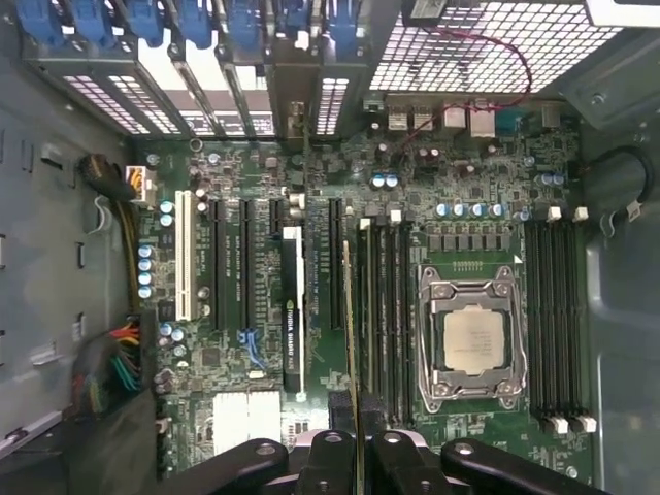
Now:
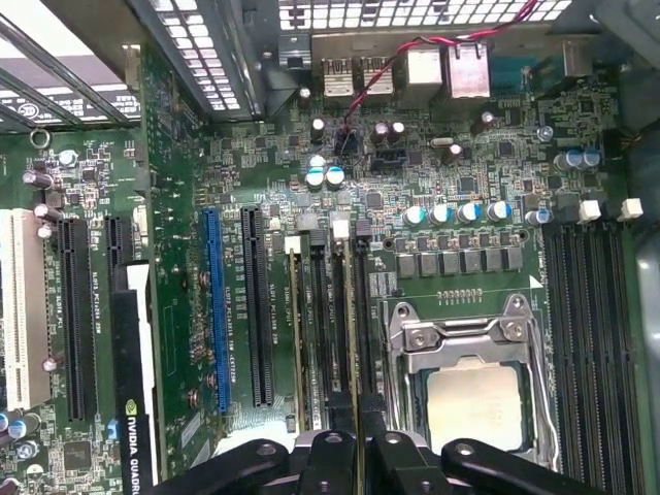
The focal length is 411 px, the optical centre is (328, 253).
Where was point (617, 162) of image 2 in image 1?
[575, 182]
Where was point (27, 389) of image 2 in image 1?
[189, 308]
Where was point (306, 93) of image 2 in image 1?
[376, 126]
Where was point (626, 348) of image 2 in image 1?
[575, 305]
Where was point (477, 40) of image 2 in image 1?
[489, 102]
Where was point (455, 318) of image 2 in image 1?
[463, 279]
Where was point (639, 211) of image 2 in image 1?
[586, 216]
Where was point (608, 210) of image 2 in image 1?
[567, 214]
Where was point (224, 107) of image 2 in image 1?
[323, 133]
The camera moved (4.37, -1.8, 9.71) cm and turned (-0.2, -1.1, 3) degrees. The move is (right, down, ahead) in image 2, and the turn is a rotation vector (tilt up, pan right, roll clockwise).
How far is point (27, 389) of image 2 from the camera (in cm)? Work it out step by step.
Match in image 1: (189, 308)
Lens distortion: small
Corrected for the turn = (189, 308) rotated by (0.2, 1.1, -3) degrees = (201, 313)
Shift in x = 201 - 27 = 174 px
Pixels from centre = 201 - 328 = -127 px
Depth = (focal length * move right - pixels from centre * move ahead) / shift = (411 * 4.37 - (-127) * 9.71) / 174 = (1796.07 - (-1233.17)) / 174 = 3029.24 / 174 = 17.4 cm
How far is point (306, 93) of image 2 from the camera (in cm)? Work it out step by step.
Match in image 1: (376, 126)
Lens distortion: small
Corrected for the turn = (376, 126) rotated by (0.2, 1.1, -3) degrees = (377, 122)
Shift in x = 377 - 306 = 71 px
Pixels from centre = 377 - 328 = 49 px
Depth = (focal length * move right - pixels from centre * move ahead) / shift = (411 * 4.37 - 49 * 9.71) / 71 = (1796.07 - 475.79) / 71 = 1320.28 / 71 = 18.6 cm
